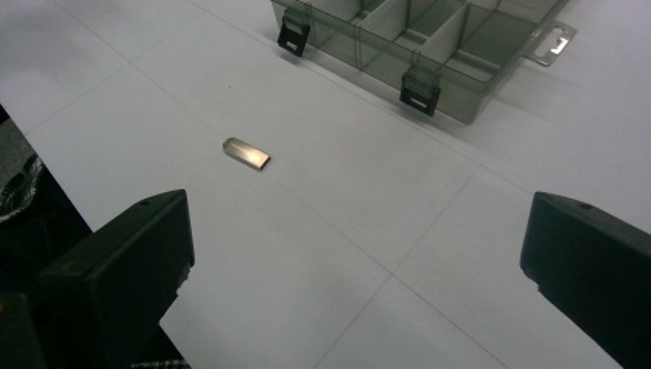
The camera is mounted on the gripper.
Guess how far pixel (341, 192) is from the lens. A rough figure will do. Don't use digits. twenty-two centimetres
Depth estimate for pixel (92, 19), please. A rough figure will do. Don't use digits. thirty-five centimetres
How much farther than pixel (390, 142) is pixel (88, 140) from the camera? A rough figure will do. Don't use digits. four centimetres
